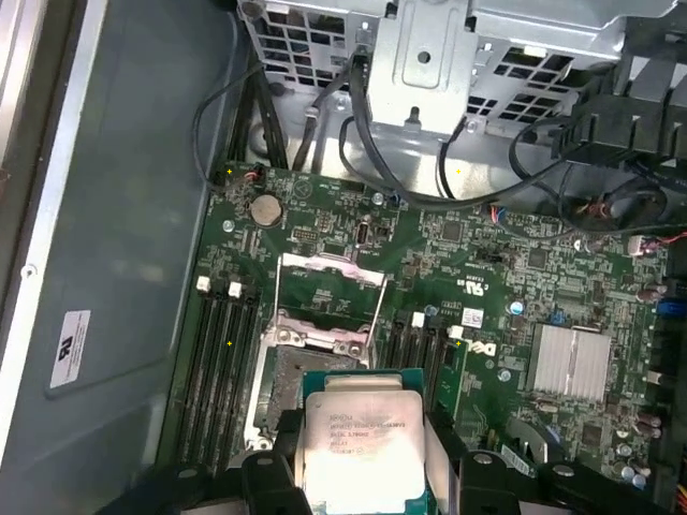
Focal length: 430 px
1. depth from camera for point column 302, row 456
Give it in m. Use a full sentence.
Measured from the camera, point column 302, row 456 is 0.138 m away.
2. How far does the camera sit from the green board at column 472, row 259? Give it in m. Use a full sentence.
From the viewpoint of this photo, the green board at column 472, row 259 is 0.279 m away.
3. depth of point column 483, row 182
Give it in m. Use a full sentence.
Point column 483, row 182 has a depth from the camera of 0.296 m.
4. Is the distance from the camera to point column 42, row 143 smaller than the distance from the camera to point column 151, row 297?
Yes
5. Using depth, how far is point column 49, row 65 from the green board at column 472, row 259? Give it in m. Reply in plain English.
Straight-line distance, point column 49, row 65 to the green board at column 472, row 259: 0.238 m.
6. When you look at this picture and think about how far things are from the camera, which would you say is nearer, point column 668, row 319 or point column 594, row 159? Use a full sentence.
In the depth comparison of point column 668, row 319 and point column 594, row 159, the closer one is point column 594, row 159.
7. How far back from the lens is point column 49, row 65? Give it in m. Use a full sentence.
From where the picture was taken, point column 49, row 65 is about 0.136 m away.
